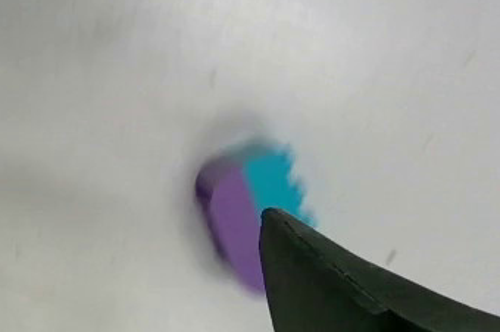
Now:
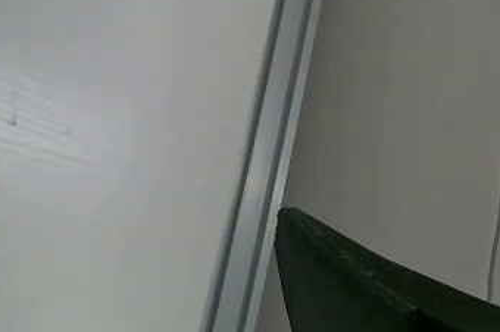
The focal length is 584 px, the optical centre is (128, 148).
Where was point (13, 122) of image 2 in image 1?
[468, 61]
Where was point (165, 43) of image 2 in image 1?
out of view
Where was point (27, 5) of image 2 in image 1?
out of view
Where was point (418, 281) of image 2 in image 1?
on the gripper
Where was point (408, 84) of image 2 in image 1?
out of view
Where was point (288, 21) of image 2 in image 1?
out of view
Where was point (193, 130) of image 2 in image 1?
out of view
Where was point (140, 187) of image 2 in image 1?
out of view
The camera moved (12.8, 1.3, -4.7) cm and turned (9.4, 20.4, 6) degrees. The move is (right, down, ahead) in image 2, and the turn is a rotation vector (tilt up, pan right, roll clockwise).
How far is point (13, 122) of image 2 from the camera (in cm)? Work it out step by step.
Match in image 1: (468, 61)
Lens distortion: small
With the camera's turn undone = (468, 61) rotated by (-9.4, -20.4, -6) degrees = (222, 143)
Disparity in x = 222 - 13 = 209 px
Pixels from centre = 222 - 128 = 94 px
Depth = (focal length · move right - pixels from centre · move ahead) / disparity = (584 · 12.8 - 94 · (-4.7)) / 209 = (7475.2 - (-441.8)) / 209 = 7917 / 209 = 37.9 cm
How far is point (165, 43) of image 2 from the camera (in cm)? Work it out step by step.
Match in image 1: out of view, so can't triangulate
Depth by eye ≈ 42.9 cm
